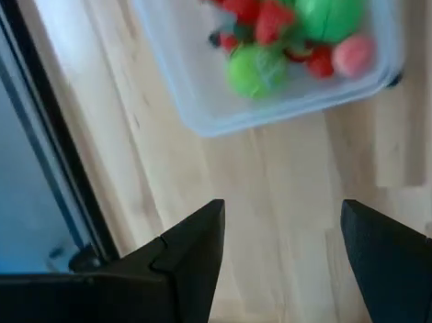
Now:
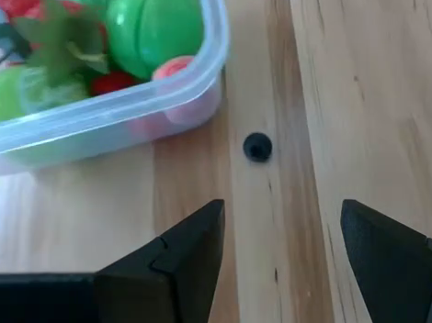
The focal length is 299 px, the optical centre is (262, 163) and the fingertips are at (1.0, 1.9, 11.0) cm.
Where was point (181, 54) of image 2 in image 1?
[353, 32]
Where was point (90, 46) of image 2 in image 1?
[296, 37]
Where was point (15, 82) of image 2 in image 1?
[253, 62]
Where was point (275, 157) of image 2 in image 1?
[403, 83]
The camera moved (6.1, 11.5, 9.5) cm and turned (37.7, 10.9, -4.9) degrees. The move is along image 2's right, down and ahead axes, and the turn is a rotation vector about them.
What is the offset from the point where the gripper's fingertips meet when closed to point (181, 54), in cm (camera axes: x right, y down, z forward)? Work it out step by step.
In image 1: (353, 32)
Lens distortion: small
Without the rotation = (353, 32) rotated by (-37.7, -10.9, 4.9) degrees = (290, 244)
Disparity in y = 244 − 54 = 190 px
Pixels from centre = 244 − 163 = 81 px
Depth = (focal length × move down − pixels from centre × move ahead) / disparity = (299 × 11.5 − 81 × 9.5) / 190 = (3438.5 − 769.5) / 190 = 2669 / 190 = 14.0 cm
Right of the camera = (x − centre x) × depth / focal length = (181 − 262) × 14.0 / 299 = -3.8 cm
Down from the camera = (y − centre y) × depth / focal length = (54 − 163) × 14.0 / 299 = -5.1 cm
From the fingertips = (right, down, depth) − fingertips = (-3.8, -5.1, 14.0) − (1.0, 1.9, 11.0) = (-4.8, -7.0, 3.0) cm
Would the fingertips close on that exact spot? no
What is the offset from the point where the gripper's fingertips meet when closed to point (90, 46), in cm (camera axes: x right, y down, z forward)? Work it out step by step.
In image 1: (296, 37)
Lens distortion: small
Without the rotation = (296, 37) rotated by (-37.7, -10.9, 4.9) degrees = (238, 243)
Disparity in y = 243 − 46 = 197 px
Pixels from centre = 243 − 163 = 80 px
Depth = (focal length × move down − pixels from centre × move ahead) / disparity = (299 × 11.5 − 80 × 9.5) / 197 = (3438.5 − 760) / 197 = 2678.5 / 197 = 13.6 cm
Right of the camera = (x − centre x) × depth / focal length = (90 − 262) × 13.6 / 299 = -7.8 cm
Down from the camera = (y − centre y) × depth / focal length = (46 − 163) × 13.6 / 299 = -5.3 cm
From the fingertips = (right, down, depth) − fingertips = (-7.8, -5.3, 13.6) − (1.0, 1.9, 11.0) = (-8.8, -7.2, 2.6) cm
Would the fingertips close on that exact spot? no
